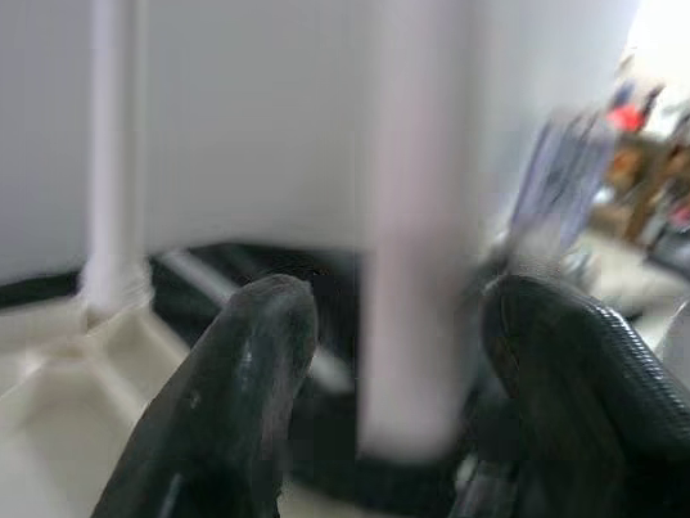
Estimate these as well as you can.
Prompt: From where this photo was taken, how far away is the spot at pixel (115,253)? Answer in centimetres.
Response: about 37.1 cm

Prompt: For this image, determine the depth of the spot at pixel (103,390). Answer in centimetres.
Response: about 33.1 cm

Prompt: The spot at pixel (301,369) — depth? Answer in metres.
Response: about 0.095 m

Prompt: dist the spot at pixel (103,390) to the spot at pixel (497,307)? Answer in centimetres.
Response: about 30.8 cm

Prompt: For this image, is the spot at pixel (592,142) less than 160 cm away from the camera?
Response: yes

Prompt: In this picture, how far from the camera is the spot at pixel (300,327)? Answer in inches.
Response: about 3.5 in

